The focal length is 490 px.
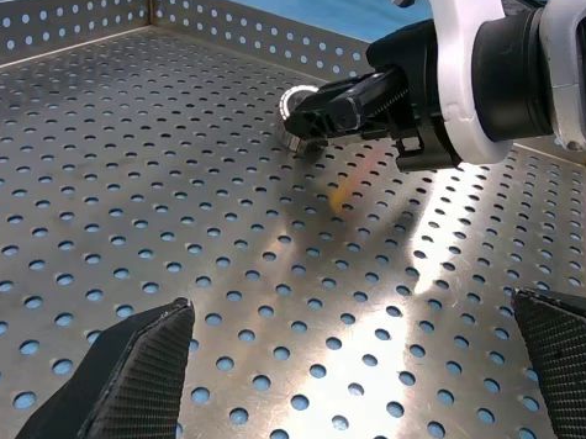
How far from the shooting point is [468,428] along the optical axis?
0.173 m

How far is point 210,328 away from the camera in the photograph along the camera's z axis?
19.2 cm

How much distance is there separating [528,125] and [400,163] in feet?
0.226

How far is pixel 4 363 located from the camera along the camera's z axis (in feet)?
0.553

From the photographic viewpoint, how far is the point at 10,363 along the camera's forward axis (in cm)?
16.9

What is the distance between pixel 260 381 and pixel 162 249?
81mm

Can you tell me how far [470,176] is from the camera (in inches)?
12.47

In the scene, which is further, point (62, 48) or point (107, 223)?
point (62, 48)

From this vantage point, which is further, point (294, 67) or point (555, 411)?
point (294, 67)

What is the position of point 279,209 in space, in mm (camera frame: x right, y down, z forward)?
(-7, -5, 261)

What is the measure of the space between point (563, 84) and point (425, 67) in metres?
0.055

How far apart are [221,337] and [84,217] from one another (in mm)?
95

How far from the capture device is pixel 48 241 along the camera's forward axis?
218 mm

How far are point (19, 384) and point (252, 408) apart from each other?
3.12 inches

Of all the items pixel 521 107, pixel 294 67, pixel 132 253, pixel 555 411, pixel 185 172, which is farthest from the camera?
pixel 294 67

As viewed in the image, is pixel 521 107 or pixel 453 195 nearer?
pixel 521 107

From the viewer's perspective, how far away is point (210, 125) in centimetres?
32.1

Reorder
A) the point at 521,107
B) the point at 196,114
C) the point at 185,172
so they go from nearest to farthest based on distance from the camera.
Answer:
the point at 521,107 → the point at 185,172 → the point at 196,114

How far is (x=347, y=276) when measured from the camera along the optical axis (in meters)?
0.226

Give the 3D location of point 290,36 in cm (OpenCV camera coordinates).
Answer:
(-0.2, -15.0, 40.6)

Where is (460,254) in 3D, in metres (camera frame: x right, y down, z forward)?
(0.087, 0.019, 0.250)

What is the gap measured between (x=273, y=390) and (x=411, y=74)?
14.1 centimetres

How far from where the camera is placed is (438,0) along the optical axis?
185 millimetres
